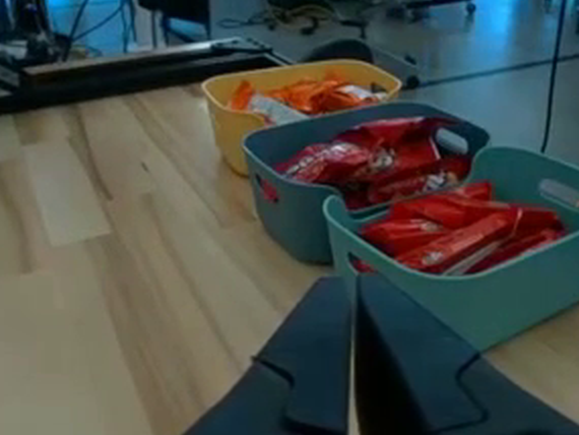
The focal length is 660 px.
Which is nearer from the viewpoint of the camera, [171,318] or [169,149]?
[171,318]

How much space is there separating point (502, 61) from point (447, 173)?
3.405 metres

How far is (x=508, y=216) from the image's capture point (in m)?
0.361

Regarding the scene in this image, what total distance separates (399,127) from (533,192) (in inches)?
3.55

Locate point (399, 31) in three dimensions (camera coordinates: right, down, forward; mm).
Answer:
(678, -1153, 4077)

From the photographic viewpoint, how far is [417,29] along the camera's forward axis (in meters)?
4.121

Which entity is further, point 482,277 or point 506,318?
point 506,318

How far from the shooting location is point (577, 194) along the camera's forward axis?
1.244 ft

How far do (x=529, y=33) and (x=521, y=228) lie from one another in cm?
401.9

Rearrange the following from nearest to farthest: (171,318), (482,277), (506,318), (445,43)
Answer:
(482,277)
(506,318)
(171,318)
(445,43)

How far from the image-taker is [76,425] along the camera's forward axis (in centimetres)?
29.8

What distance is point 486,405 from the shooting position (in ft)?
0.214

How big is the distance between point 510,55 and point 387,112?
11.347ft

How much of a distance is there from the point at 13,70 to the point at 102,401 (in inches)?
20.48

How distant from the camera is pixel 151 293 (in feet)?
1.272

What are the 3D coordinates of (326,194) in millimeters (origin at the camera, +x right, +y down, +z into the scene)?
(20, -14, 376)

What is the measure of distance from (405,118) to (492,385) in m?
0.394

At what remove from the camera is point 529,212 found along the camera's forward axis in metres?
0.378

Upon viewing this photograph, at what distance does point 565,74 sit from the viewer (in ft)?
11.711

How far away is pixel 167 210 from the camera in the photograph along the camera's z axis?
1.569 feet

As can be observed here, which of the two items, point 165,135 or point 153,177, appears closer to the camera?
point 153,177

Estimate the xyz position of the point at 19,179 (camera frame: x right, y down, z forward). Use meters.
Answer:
(-0.221, -0.031, 0.533)

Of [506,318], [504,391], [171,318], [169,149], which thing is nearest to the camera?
[504,391]
